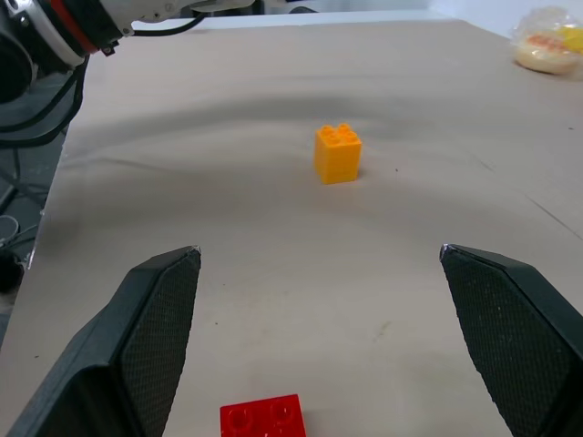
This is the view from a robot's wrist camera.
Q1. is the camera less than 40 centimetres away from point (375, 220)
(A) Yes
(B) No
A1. A

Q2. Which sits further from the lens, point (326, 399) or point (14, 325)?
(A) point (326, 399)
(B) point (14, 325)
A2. B

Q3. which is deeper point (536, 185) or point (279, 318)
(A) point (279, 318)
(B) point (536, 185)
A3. B

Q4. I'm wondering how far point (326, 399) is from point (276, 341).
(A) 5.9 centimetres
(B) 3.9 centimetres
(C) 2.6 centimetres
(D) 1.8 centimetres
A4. B

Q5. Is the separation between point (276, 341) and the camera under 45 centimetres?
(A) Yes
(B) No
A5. A

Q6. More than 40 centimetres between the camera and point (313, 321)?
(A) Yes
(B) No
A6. B

